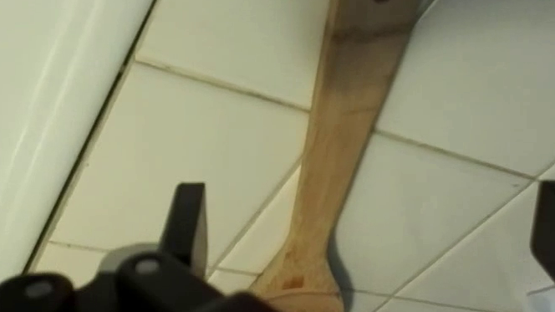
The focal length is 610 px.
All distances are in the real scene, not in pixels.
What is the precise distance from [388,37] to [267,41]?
0.136 feet

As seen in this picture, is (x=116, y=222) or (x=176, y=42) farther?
(x=116, y=222)

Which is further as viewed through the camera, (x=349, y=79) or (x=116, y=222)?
(x=116, y=222)

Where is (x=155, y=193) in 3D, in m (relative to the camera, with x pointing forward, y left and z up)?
(0.264, 0.053, -0.016)

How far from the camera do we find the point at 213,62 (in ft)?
0.701

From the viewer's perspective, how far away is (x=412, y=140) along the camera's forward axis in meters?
0.260

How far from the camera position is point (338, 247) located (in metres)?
0.314

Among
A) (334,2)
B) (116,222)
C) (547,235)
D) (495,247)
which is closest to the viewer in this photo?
(547,235)

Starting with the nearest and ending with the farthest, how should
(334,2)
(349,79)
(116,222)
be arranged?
(334,2), (349,79), (116,222)

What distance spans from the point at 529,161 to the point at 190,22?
171mm

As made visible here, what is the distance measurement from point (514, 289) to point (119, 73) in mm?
277

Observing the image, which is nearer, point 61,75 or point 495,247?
point 61,75

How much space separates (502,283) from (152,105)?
248 mm

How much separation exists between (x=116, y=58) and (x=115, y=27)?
0.013 m

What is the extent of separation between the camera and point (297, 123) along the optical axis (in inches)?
9.56

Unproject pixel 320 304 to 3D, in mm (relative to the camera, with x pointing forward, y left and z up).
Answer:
(340, -23, -81)

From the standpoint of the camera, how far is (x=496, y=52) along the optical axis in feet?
0.747

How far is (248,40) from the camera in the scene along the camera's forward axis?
0.209 m

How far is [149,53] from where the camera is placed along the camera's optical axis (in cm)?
20.7

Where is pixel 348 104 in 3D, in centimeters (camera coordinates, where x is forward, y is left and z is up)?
(23.2, -2.7, 2.0)

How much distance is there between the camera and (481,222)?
314 millimetres

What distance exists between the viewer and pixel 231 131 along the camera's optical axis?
241 mm

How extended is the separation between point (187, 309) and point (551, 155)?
228 millimetres
